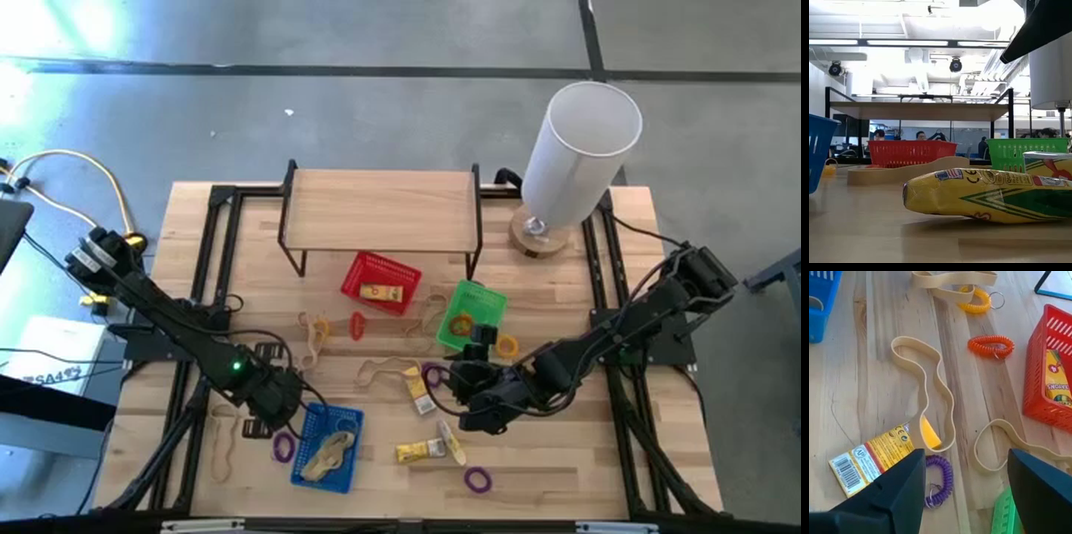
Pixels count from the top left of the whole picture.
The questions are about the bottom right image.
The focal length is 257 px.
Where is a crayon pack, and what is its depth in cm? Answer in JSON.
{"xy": [1057, 382], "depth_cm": 32.7}
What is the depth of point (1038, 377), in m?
0.287
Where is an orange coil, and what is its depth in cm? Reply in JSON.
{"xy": [989, 348], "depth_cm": 33.3}
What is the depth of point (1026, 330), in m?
0.387
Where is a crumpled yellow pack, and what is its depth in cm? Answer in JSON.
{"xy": [872, 459], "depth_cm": 22.3}
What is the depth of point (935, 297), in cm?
35.4
